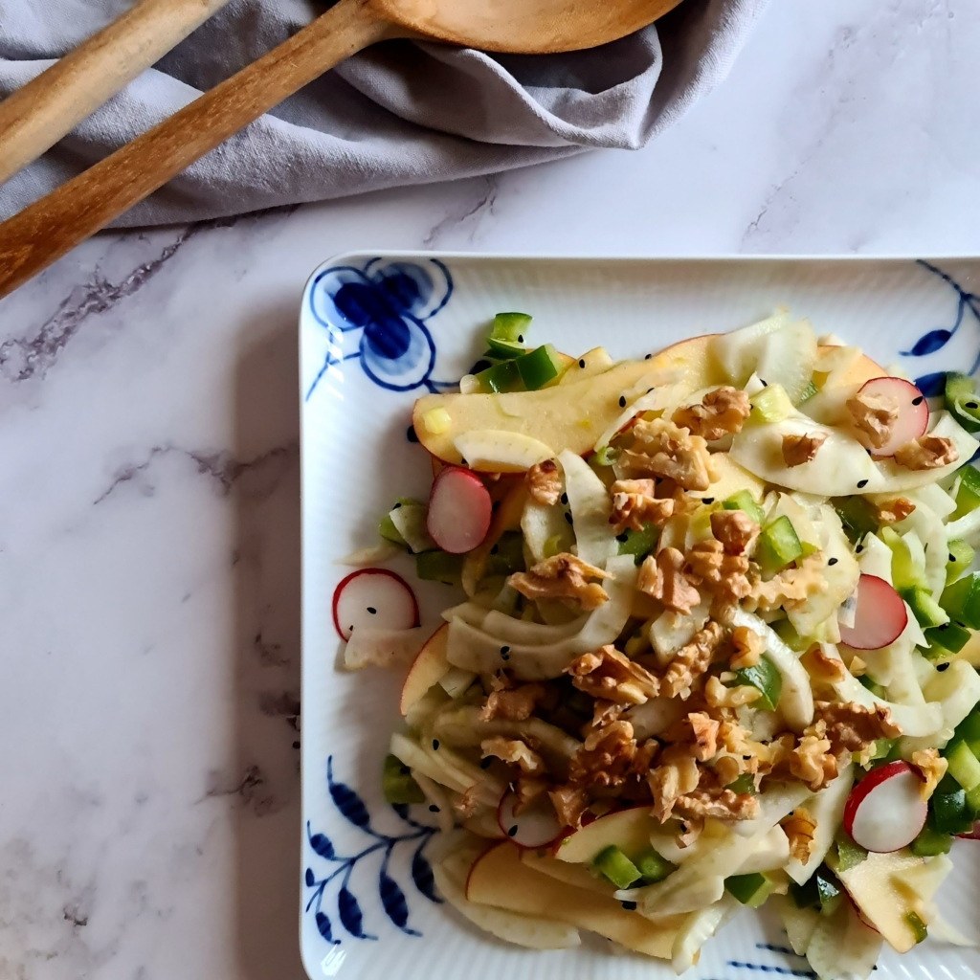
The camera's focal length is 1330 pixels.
The camera is separated from the radish slice at [886, 809] by 393 mm.
The range from the camera to the chopped walnut at [612, 678] is 372 mm.
In camera coordinates, point [325, 20] has a depth of 398 mm.
Looking through the camera, point [72, 524] is about 420 mm away.
The actual distance between the radish slice at [886, 809] and the chopped walnut at [612, 678] is close to 95 mm.
The depth of point [689, 365] is 410 mm.
Point [228, 483] has a depth from the camera of 423 mm.
